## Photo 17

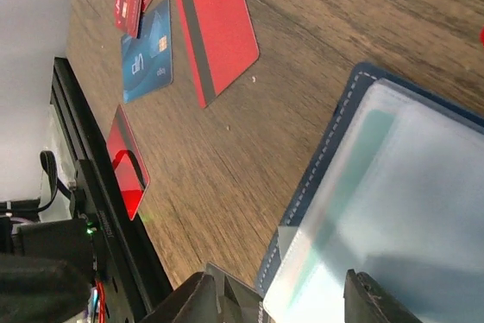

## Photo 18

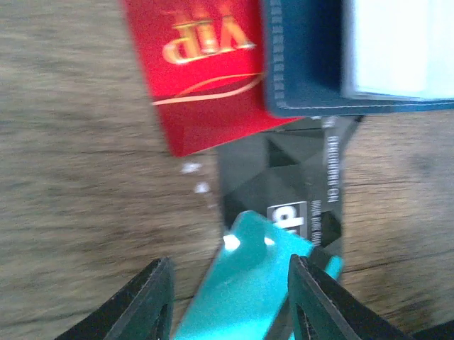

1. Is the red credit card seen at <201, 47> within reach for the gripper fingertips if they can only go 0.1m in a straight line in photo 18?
Yes.
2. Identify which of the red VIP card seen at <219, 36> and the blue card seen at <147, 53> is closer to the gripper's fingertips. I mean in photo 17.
The red VIP card.
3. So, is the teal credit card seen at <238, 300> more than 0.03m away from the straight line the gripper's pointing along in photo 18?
No.
